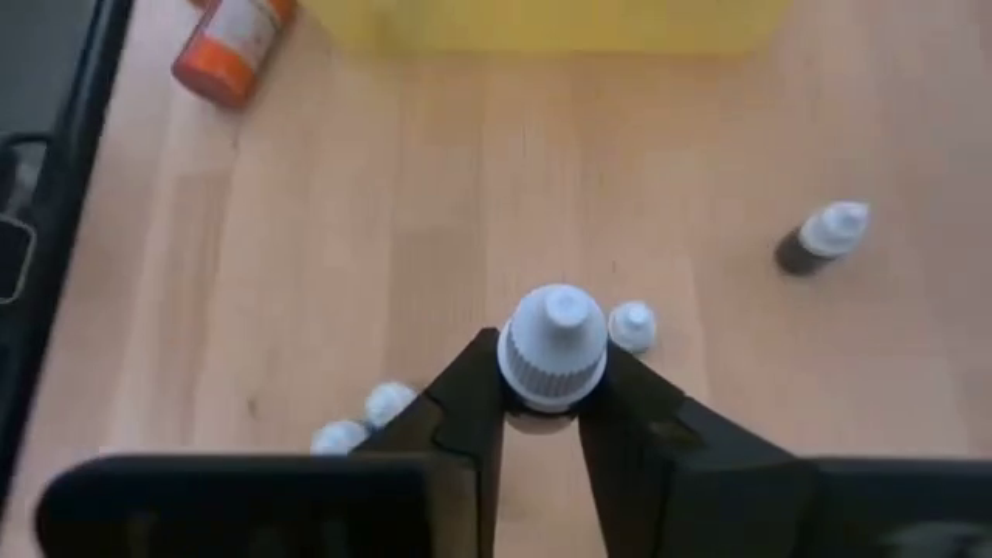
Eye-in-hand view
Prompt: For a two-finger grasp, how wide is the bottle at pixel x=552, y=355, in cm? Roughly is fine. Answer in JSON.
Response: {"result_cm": 2}

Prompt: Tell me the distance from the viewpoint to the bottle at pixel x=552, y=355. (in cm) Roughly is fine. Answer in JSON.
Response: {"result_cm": 7}

